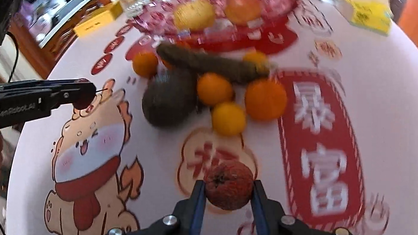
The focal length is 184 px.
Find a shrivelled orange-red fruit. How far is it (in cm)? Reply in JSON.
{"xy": [229, 185], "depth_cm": 10.4}
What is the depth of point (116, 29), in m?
0.367
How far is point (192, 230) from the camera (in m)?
0.075
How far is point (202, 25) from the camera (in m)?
0.255
